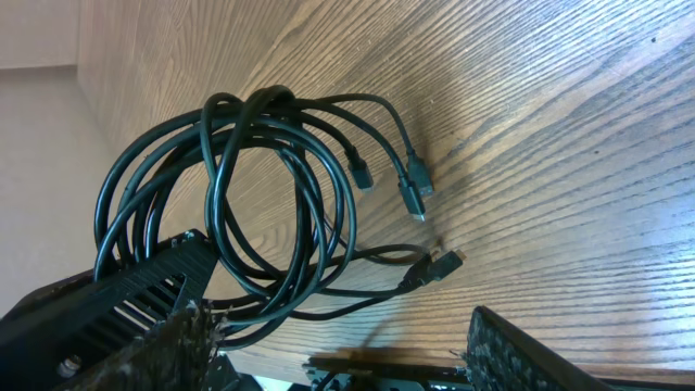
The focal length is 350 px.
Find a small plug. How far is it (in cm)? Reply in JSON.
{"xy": [418, 174], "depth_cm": 28.1}
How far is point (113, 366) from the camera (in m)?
0.06
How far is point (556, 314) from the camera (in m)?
0.26
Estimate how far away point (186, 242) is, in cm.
15.1
